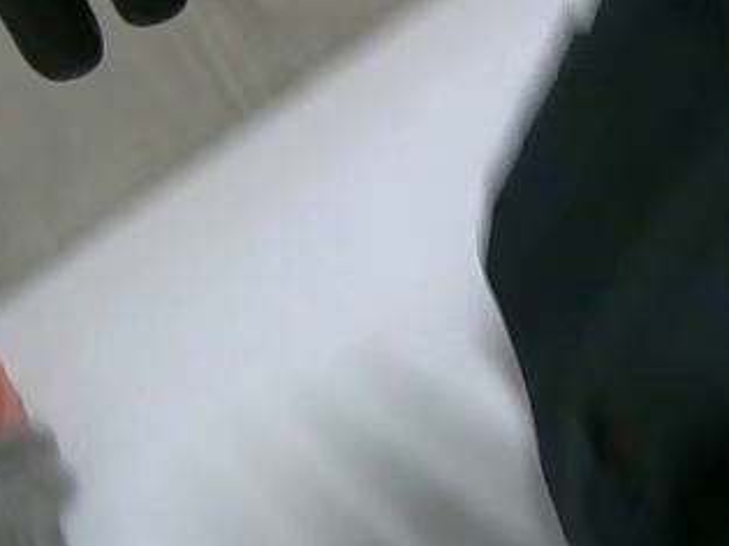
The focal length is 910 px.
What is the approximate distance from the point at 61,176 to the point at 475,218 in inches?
14.59

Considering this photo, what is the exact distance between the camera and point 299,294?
0.41 meters

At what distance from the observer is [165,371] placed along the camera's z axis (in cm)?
41.7

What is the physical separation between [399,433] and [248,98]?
451 mm

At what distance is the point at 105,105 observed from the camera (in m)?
0.65

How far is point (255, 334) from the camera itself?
402mm

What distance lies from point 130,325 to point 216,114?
0.25 metres

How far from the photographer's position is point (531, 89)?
0.47 m

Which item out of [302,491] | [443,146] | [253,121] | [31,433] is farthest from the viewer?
[253,121]

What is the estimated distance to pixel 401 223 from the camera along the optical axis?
1.369 ft

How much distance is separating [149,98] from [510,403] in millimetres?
460

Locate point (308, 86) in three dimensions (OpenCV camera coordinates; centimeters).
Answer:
(-4.3, -14.5, 70.4)

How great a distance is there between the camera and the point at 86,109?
2.109 ft

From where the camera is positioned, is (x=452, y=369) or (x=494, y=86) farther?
(x=494, y=86)

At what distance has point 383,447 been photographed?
294mm

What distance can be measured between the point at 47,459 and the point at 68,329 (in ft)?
0.64

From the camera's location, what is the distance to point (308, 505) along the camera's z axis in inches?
11.40

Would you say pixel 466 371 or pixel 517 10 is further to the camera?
pixel 517 10

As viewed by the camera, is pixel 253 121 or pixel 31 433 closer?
pixel 31 433

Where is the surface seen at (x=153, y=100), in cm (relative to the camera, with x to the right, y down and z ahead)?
(-15.3, -12.6, 66.2)

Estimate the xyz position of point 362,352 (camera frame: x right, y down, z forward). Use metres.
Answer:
(-0.001, 0.030, 0.346)

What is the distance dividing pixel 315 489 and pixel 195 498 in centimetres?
5.4

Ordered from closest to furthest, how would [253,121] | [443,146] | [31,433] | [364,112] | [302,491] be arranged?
[302,491]
[31,433]
[443,146]
[364,112]
[253,121]
